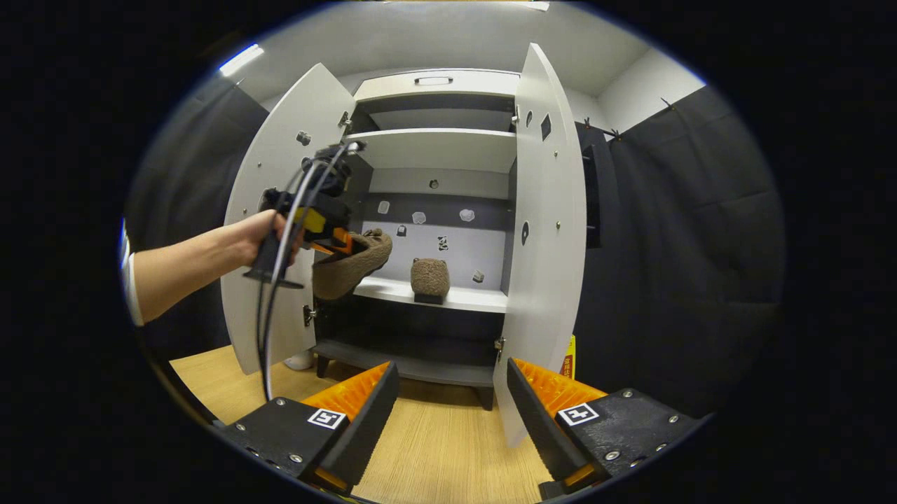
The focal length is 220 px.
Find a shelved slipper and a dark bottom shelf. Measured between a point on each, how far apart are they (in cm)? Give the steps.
Shelved slipper: at (429, 278), depth ~ 39.5 cm
Dark bottom shelf: at (413, 364), depth ~ 46.1 cm
Difference in the image plane ~ 24.5 cm
Depth difference = 46.1 - 39.5 = 6.6 cm
Distance = sqrt(difference in the image plane**2 + depth difference**2) = sqrt(24.5**2 + 6.6**2) = 25.4 cm
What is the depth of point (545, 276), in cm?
23.4
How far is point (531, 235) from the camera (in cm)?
30.7
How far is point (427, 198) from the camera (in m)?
0.76
